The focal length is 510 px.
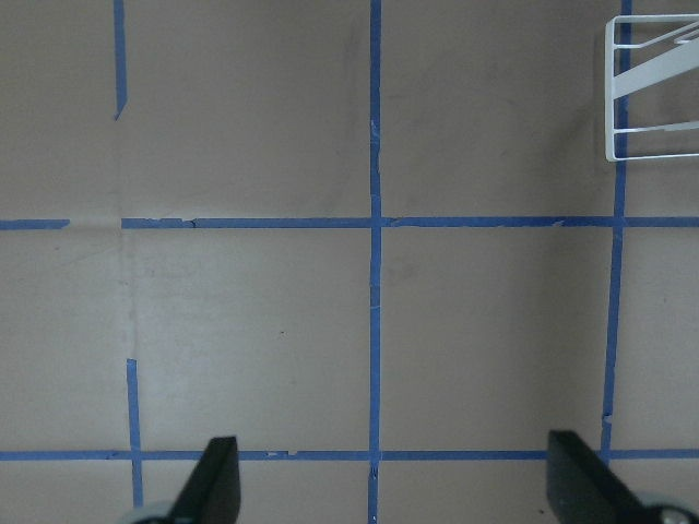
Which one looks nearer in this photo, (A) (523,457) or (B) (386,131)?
(B) (386,131)

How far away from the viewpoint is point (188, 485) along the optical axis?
11.9cm

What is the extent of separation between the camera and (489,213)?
0.500m

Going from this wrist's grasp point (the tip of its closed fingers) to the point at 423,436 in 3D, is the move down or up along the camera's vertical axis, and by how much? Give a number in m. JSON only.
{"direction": "down", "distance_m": 0.122}

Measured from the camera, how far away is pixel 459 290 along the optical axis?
1.666 ft

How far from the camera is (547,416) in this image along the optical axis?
1.709 feet

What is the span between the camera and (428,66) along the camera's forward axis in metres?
0.485

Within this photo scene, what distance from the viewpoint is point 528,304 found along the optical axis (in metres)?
0.509

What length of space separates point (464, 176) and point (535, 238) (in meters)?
0.094

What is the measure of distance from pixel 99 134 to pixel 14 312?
0.200 m

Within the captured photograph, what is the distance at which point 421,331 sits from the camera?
1.681 feet

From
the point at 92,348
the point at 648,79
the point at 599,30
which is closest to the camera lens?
the point at 648,79

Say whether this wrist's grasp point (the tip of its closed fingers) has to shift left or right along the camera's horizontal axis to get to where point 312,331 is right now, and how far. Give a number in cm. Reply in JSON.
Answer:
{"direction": "left", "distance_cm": 5.1}

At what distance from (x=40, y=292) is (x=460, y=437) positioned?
450 mm

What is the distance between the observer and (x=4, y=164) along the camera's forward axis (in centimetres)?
49.5

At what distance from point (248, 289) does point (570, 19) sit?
1.330 ft

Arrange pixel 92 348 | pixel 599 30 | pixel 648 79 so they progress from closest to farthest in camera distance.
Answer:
pixel 648 79 → pixel 599 30 → pixel 92 348

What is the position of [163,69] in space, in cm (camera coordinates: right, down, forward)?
(-18.0, -18.5, 48.6)

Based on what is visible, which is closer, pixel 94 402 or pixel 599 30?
pixel 599 30

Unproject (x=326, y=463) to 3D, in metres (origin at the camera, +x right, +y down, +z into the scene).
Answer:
(-0.027, 0.209, 0.527)

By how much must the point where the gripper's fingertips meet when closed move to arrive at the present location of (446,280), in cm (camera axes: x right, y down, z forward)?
(8.2, -4.0, 34.7)

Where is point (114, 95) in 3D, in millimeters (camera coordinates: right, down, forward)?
(-229, -161, 488)

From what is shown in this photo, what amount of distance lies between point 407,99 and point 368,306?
205 millimetres

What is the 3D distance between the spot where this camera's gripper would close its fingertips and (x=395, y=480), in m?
0.407

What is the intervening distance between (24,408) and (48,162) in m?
0.254

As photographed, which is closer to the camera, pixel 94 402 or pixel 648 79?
pixel 648 79

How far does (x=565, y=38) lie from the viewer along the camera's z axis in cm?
48.2
